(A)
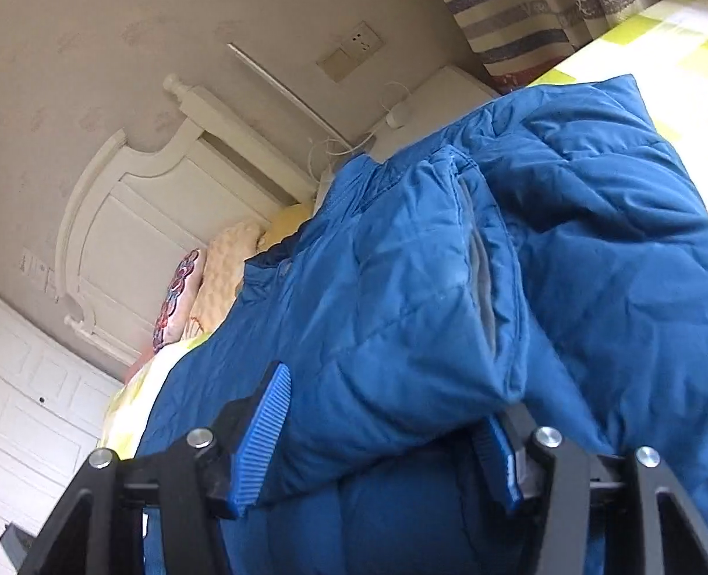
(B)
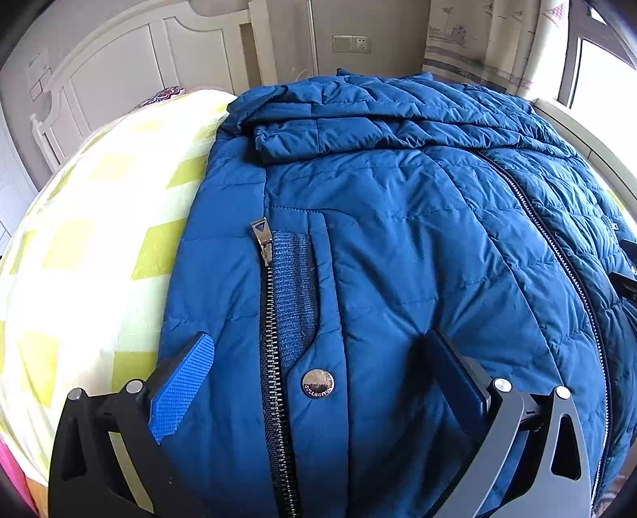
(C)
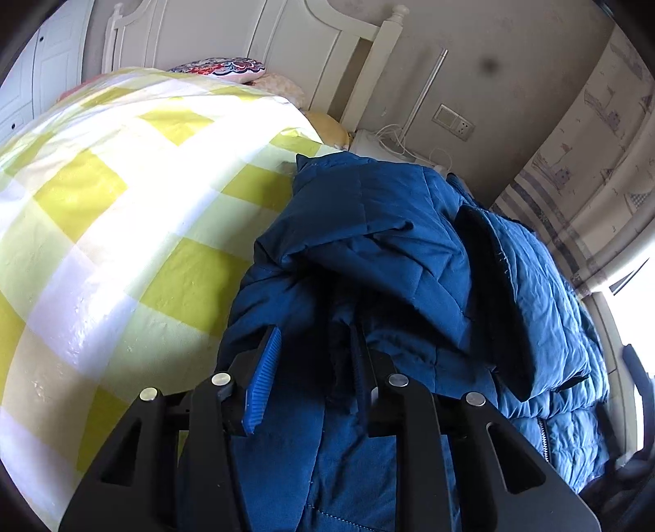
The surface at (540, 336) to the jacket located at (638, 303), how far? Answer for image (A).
3.2 centimeters

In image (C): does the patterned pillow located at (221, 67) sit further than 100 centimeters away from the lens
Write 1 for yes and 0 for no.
0

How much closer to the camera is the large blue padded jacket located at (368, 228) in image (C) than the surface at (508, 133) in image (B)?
6.6 centimeters

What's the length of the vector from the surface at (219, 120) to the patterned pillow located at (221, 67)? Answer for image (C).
58.3 centimeters

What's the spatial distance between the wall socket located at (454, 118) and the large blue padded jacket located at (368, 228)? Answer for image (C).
99.1 centimeters

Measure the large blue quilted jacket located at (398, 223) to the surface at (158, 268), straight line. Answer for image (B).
15.7 centimeters

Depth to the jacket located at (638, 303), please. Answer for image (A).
7.6 centimeters

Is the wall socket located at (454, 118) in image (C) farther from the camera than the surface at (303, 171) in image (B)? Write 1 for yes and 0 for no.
1

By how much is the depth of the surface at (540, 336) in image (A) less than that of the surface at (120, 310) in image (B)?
3.0 centimeters

